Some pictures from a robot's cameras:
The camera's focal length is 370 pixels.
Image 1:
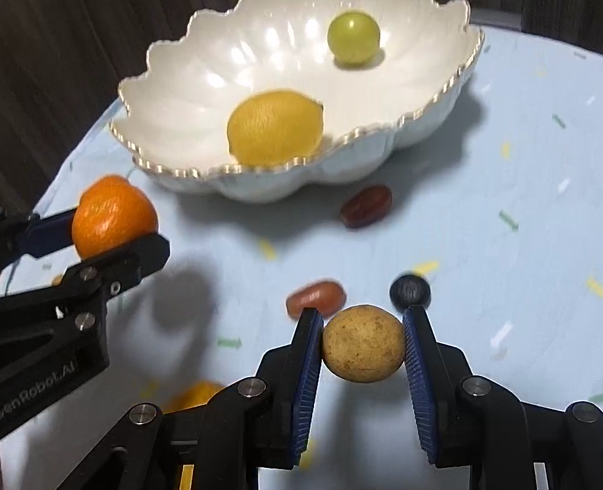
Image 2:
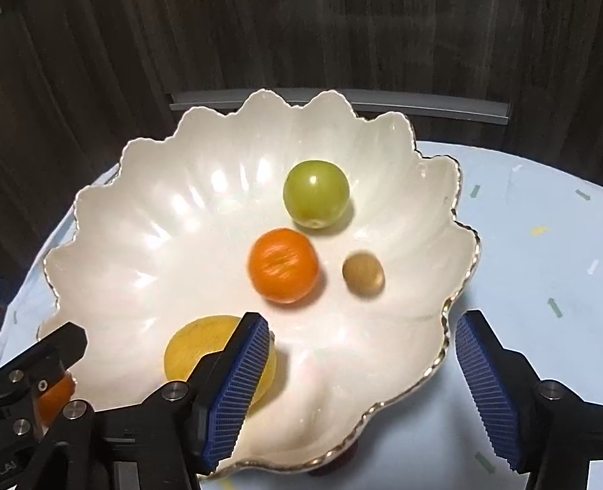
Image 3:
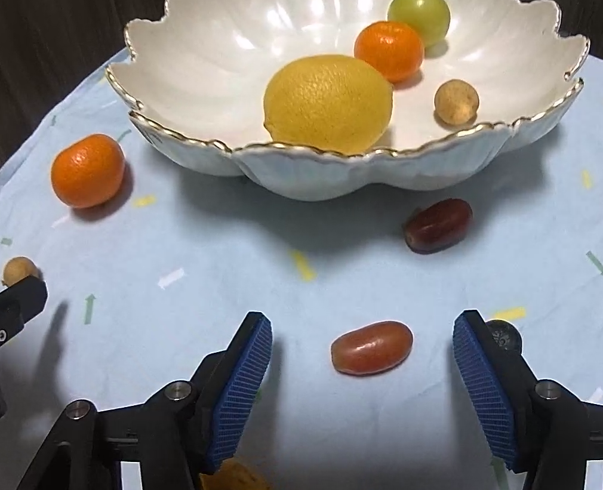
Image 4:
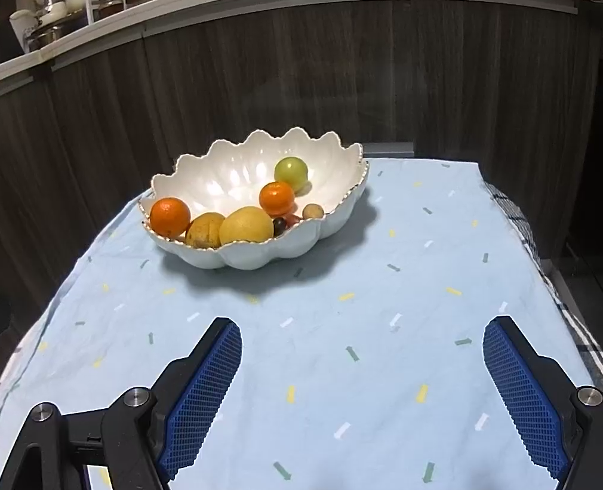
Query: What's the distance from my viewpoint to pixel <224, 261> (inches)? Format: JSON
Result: {"answer_in": 14.1}
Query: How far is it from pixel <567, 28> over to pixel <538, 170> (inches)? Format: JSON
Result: {"answer_in": 13.4}
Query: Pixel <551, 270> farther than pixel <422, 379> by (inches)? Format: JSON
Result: {"answer_in": 22.2}
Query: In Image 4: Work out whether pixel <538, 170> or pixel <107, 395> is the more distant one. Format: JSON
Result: {"answer": "pixel <538, 170>"}
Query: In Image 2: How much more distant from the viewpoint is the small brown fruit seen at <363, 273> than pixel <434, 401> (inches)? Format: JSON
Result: {"answer_in": 1.5}
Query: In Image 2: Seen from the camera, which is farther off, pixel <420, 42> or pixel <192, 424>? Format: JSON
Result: {"answer": "pixel <420, 42>"}
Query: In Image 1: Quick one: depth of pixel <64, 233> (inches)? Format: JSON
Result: {"answer_in": 6.2}
